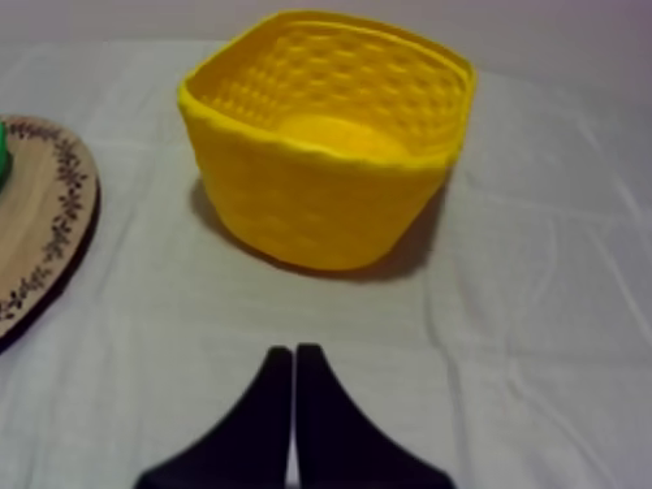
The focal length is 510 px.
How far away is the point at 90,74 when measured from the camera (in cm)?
50.5

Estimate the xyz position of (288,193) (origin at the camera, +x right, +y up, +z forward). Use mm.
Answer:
(-22, 29, 289)

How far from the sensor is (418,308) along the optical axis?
333mm

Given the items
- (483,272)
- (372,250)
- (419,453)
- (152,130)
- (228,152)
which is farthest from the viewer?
(152,130)

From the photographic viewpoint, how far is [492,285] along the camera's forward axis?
356 mm

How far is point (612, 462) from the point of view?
0.853 feet

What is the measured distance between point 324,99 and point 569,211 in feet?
0.831

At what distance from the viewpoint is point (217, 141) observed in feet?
0.912

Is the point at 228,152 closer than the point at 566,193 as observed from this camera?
Yes

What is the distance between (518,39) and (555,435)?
518 mm

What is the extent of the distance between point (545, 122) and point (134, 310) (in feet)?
1.606

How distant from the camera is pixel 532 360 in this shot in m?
0.312

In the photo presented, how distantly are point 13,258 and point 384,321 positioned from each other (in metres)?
0.261

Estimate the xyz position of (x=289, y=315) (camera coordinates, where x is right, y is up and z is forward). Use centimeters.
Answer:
(-2.3, -4.5, 31.6)

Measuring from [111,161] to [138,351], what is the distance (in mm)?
195

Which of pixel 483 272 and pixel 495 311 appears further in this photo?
pixel 483 272

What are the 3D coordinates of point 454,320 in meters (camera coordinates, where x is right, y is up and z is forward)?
(0.086, -0.051, 0.329)

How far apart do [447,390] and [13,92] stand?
0.528 metres

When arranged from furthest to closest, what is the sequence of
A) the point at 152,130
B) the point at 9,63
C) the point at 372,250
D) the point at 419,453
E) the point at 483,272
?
1. the point at 9,63
2. the point at 152,130
3. the point at 483,272
4. the point at 372,250
5. the point at 419,453

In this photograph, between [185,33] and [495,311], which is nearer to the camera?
[495,311]

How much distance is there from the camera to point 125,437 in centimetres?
24.4

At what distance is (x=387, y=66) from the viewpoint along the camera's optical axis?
17.05 inches

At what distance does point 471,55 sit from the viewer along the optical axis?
24.14 inches
